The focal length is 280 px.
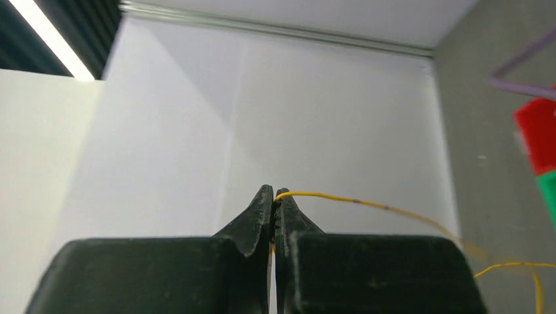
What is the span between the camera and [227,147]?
0.728m

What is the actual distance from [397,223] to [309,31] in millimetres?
601

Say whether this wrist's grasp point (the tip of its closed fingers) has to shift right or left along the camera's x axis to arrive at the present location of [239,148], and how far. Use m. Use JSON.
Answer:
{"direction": "left", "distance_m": 0.095}

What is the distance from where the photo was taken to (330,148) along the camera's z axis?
2.479 ft

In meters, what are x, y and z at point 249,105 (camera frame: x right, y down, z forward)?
(-0.077, -0.146, 0.776)

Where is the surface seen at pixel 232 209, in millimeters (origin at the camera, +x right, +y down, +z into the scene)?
(-108, 120, 676)

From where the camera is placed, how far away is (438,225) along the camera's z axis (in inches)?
27.98

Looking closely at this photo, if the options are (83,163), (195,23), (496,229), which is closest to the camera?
(496,229)

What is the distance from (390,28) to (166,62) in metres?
0.651

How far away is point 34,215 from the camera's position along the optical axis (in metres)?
0.673

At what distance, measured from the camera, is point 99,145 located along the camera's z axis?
696mm

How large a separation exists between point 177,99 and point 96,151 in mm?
236

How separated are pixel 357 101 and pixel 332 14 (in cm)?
25.4

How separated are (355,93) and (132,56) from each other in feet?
2.113

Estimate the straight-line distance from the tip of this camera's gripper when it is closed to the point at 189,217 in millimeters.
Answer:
563

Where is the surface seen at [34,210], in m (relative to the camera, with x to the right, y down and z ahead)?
(-0.588, 0.125, 0.677)

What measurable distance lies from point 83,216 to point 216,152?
0.332 metres

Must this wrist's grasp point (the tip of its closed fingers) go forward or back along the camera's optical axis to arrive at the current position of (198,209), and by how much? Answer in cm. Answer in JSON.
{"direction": "forward", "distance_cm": 51.9}

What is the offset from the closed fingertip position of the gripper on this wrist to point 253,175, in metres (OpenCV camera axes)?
(-0.058, 0.024, 0.560)

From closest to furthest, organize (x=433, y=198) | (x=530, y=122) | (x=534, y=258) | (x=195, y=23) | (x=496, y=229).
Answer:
(x=530, y=122) < (x=534, y=258) < (x=496, y=229) < (x=433, y=198) < (x=195, y=23)

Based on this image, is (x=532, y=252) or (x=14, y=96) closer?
(x=532, y=252)

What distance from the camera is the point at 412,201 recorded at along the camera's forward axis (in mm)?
725

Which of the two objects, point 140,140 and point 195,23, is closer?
point 140,140

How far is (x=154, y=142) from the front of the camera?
2.337 feet

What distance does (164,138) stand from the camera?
719 millimetres

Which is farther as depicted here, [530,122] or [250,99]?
[250,99]

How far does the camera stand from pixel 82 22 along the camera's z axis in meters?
2.392
